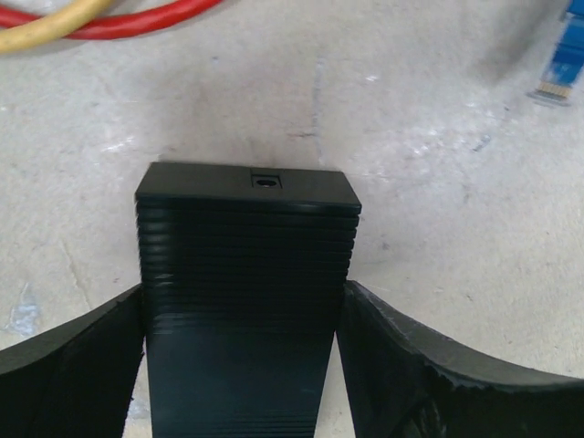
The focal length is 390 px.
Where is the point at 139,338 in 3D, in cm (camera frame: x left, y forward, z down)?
(5.1, 12.7, 4.0)

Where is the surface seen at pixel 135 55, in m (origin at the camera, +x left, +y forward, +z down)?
(0.049, 0.118, -0.051)

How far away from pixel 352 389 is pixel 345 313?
2.5cm

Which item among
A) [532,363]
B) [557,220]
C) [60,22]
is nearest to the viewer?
[60,22]

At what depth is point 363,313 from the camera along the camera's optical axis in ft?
0.394

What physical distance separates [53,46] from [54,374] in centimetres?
9.7

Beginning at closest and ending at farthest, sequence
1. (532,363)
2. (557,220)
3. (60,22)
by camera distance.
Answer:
(60,22) → (557,220) → (532,363)

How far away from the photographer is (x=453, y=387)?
0.212 feet

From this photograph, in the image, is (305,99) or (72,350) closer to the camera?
(72,350)

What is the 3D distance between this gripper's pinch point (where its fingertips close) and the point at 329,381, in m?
0.071

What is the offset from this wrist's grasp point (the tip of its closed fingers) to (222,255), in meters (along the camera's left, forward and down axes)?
(0.005, -0.027, -0.014)

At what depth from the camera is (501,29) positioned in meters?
0.123

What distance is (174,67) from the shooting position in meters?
0.121

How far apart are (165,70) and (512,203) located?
5.16 inches

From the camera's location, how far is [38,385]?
0.069 metres

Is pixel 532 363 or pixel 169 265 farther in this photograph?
pixel 532 363

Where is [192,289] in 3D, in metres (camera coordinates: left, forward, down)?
(0.032, 0.125, 0.023)

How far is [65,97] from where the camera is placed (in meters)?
0.122

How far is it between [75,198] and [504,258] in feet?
0.543

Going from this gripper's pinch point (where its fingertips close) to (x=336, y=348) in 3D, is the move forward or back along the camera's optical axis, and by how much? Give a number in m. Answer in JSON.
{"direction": "forward", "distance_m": 0.026}

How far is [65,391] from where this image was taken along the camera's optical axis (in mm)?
79

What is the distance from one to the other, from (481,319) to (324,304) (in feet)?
0.270

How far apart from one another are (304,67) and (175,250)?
7.0 centimetres

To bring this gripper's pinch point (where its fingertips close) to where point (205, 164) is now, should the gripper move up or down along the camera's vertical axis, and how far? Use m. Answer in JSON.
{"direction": "up", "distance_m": 0.044}

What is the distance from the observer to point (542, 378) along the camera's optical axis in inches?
2.52

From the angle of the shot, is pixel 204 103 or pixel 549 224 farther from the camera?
pixel 549 224

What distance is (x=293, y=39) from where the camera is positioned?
0.120 m
